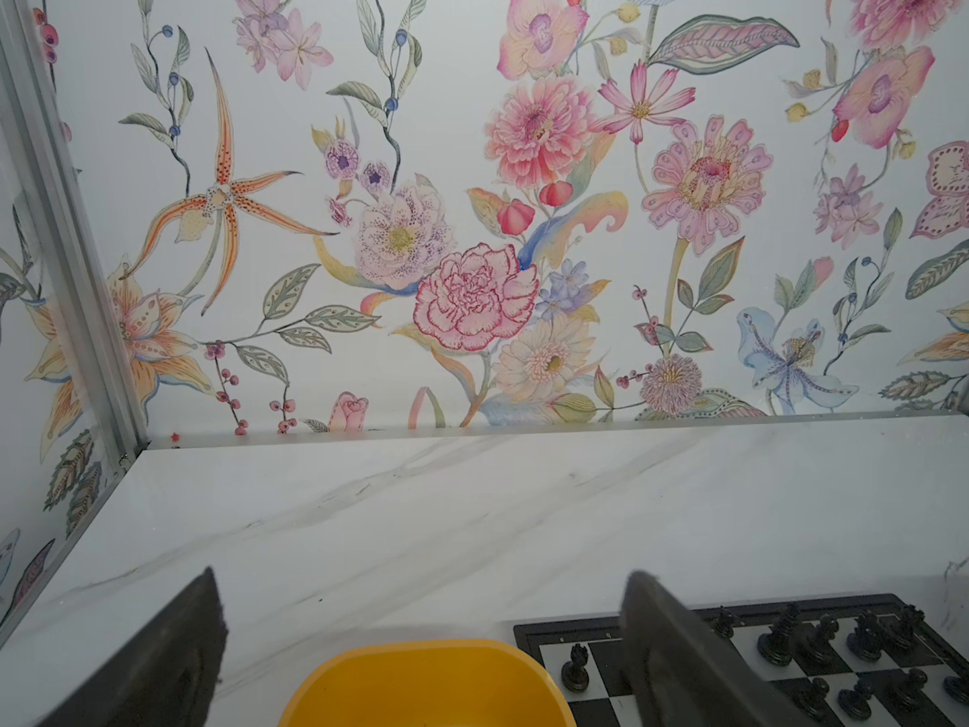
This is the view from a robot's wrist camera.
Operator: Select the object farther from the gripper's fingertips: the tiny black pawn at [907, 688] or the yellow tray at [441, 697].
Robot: the tiny black pawn
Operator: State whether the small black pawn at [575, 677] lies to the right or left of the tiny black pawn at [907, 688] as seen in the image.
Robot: left
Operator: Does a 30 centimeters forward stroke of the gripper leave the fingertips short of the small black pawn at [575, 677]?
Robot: no
